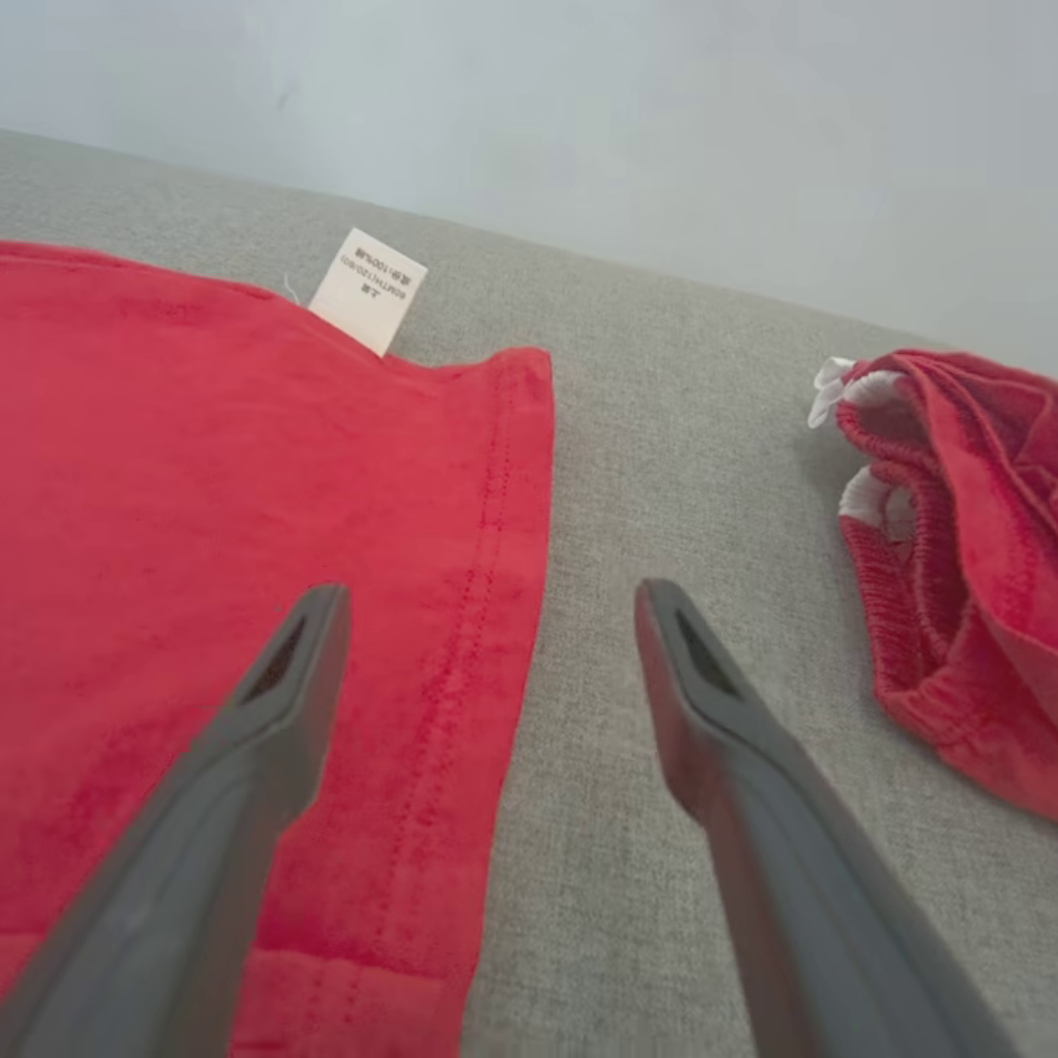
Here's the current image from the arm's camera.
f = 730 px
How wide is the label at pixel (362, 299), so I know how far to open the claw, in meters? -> 0.026
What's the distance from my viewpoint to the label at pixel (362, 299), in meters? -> 0.221
